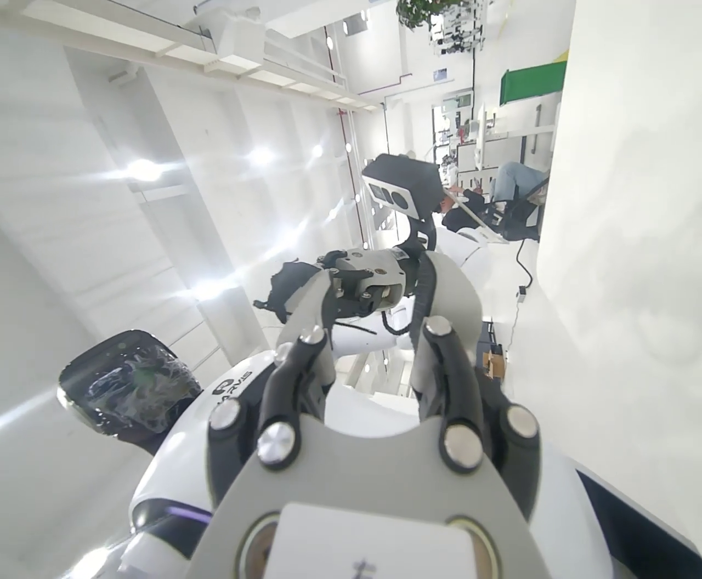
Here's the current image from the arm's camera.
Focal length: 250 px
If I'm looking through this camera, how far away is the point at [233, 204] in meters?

roughly 4.13 m

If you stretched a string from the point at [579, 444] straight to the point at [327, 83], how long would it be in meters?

roughly 6.73 m

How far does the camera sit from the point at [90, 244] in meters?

roughly 2.89 m

